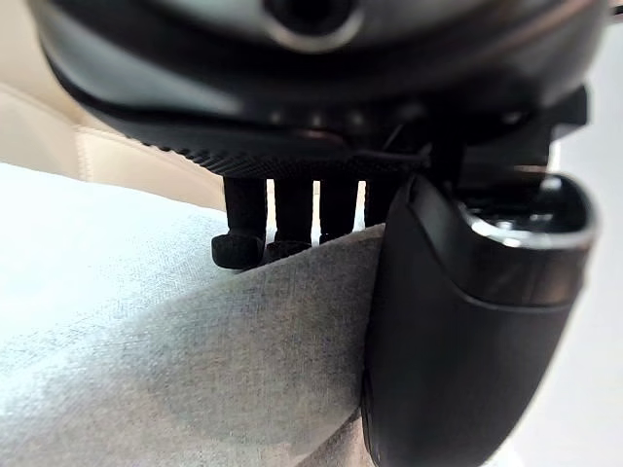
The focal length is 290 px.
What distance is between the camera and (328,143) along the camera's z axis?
0.182ft

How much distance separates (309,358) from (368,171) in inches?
1.96

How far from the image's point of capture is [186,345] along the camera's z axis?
6.8cm

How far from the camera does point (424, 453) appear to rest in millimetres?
61

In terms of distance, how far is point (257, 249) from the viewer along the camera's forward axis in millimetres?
112

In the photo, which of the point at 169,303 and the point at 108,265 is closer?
the point at 169,303

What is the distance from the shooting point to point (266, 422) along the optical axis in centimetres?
7.4

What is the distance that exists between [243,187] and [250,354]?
0.063m

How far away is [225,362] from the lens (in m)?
0.069

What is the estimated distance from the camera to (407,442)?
6.2cm

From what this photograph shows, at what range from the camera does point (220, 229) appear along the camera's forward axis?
13.3cm

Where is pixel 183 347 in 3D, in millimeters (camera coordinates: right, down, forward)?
(-33, 23, 68)

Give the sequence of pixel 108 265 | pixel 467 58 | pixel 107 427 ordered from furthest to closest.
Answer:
pixel 108 265 > pixel 107 427 > pixel 467 58

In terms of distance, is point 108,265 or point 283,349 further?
point 108,265

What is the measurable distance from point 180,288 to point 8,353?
4.3cm

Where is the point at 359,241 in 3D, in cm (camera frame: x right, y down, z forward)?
(0.9, -0.2, 7.4)

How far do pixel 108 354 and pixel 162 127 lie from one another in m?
0.053

